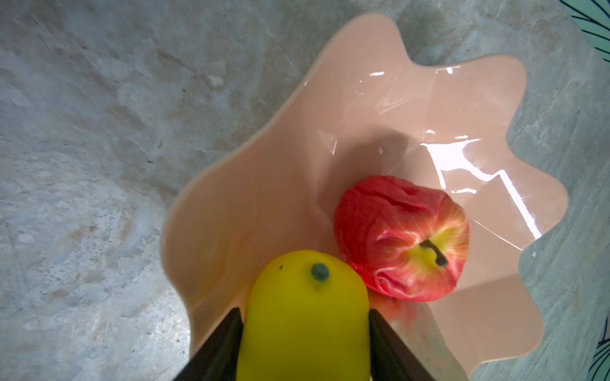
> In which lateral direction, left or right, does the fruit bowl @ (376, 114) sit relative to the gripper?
right
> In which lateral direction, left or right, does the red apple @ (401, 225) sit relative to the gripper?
right
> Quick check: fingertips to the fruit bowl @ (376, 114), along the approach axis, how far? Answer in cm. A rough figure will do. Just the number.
7
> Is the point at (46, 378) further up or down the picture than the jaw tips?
down
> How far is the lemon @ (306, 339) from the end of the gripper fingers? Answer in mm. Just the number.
24
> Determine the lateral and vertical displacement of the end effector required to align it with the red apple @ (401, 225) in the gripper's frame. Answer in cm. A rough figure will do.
5 to the right / 3 up
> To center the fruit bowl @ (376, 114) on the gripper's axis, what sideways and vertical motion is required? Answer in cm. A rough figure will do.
5 to the right / 7 up
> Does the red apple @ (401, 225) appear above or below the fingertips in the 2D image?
above
